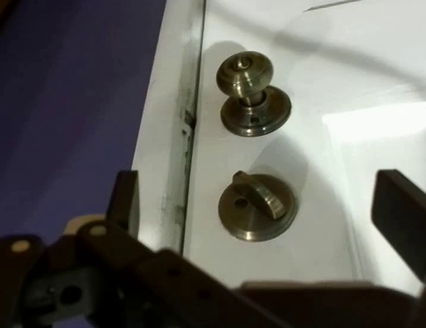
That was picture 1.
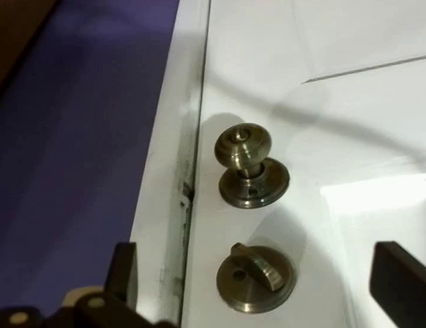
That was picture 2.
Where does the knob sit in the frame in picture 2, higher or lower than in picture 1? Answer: lower
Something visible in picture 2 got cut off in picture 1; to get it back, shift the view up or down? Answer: up
